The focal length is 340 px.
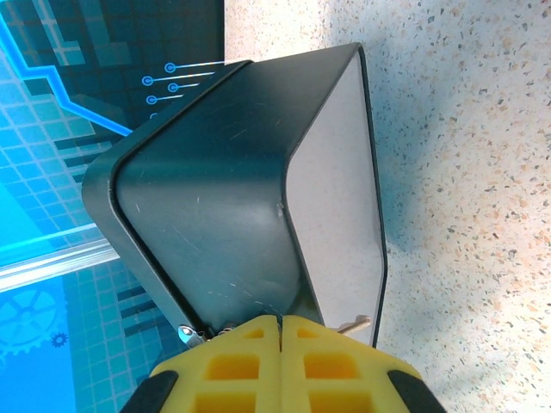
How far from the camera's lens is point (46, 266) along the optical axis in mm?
764

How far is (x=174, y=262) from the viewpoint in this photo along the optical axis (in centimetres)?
12.2

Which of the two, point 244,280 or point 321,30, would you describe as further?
point 321,30

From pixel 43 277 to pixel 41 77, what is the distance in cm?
48.9

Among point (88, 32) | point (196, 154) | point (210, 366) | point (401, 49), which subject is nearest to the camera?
point (210, 366)

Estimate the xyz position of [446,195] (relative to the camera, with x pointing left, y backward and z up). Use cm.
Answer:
(-10.5, -20.8, 0.9)

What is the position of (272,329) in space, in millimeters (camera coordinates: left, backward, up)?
(1, -82, -29)

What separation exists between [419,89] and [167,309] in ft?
0.616

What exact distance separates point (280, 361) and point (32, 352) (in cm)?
83.3

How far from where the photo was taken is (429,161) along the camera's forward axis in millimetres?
213

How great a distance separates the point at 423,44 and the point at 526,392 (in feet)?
0.689

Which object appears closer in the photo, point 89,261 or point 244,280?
point 244,280

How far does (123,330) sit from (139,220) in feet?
2.367

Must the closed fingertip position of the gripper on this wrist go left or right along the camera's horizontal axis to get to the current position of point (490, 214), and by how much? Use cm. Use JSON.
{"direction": "right", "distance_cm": 11.6}

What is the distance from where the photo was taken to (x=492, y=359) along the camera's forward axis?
208 millimetres

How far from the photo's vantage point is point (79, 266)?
31.09 inches

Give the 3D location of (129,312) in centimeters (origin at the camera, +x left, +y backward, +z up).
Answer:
(32.9, -74.8, -23.0)

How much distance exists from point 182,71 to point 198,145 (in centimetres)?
51.4

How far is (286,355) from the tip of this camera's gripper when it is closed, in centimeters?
2.4

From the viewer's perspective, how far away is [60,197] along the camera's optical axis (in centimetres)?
66.6

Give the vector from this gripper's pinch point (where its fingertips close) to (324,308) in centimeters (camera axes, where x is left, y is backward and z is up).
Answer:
(-1.5, -2.5, 0.0)

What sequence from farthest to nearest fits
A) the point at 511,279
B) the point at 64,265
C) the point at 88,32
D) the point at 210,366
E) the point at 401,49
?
the point at 64,265 → the point at 88,32 → the point at 401,49 → the point at 511,279 → the point at 210,366

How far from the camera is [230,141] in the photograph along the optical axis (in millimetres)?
104

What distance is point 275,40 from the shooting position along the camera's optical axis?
36.2 centimetres

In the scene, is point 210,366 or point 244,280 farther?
point 244,280

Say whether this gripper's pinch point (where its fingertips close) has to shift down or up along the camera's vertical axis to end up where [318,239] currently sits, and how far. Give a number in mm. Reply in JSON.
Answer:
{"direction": "up", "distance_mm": 25}

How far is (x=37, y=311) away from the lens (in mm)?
727
